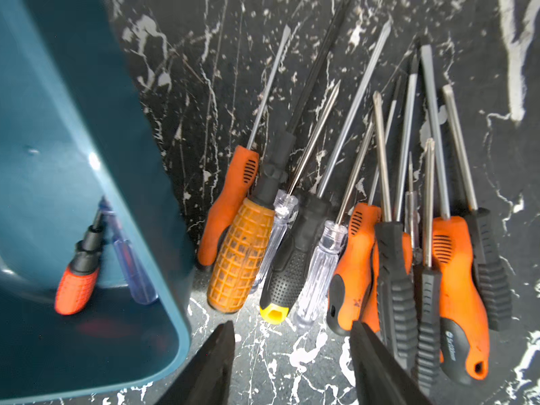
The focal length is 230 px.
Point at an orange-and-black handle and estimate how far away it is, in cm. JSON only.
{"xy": [72, 296], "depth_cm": 15.5}
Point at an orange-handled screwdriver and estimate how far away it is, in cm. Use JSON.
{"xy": [243, 167], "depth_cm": 14.2}
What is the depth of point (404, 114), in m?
0.135
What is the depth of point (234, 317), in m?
0.185
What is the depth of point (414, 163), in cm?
14.4
